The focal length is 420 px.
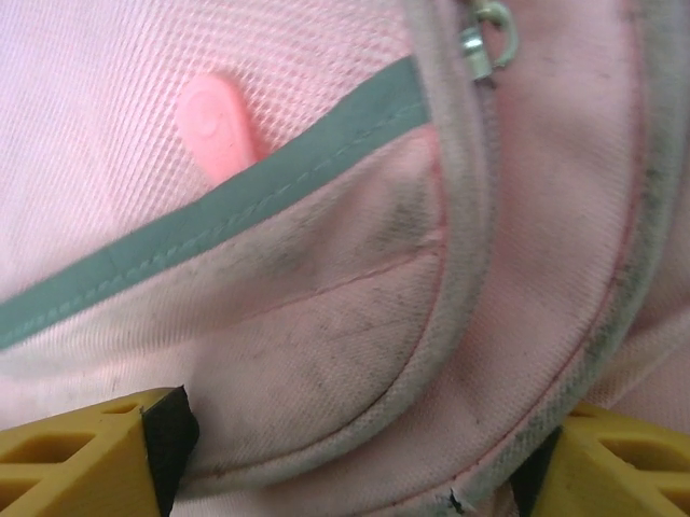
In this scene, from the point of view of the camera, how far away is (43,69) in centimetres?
9.8

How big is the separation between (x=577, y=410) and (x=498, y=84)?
0.063m

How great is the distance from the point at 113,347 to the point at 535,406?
9.8 centimetres

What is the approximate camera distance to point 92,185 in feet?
0.335

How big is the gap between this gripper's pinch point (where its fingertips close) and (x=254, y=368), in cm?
2.4

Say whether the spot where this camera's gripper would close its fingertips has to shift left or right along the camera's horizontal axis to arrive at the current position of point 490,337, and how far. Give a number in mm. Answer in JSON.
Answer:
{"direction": "right", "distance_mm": 27}

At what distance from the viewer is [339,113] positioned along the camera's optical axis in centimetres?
8.2

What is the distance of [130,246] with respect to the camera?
0.098 metres

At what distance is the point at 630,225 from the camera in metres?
0.073

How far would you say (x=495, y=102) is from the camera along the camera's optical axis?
7.9 centimetres

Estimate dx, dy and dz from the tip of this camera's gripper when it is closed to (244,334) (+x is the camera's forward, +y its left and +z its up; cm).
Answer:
(0.4, 2.5, 1.8)

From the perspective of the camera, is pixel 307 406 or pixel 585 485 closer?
pixel 585 485

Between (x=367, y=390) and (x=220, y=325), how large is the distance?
39mm

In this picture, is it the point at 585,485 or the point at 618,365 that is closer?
the point at 585,485

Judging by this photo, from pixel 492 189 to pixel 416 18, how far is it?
1.31 inches

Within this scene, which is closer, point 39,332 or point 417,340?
point 417,340

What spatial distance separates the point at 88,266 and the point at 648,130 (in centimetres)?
12.1

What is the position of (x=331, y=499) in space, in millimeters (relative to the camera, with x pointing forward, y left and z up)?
(88, 3, -51)

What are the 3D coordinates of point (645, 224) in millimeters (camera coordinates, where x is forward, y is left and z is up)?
(72, -52, 6)

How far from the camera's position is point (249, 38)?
0.086 m

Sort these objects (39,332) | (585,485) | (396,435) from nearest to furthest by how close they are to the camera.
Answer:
1. (585,485)
2. (396,435)
3. (39,332)

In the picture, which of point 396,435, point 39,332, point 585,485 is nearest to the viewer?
point 585,485

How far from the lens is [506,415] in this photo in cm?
7.8

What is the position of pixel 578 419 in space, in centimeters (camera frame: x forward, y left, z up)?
(7.6, -4.2, -2.9)

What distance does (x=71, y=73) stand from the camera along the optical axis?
9.8 cm
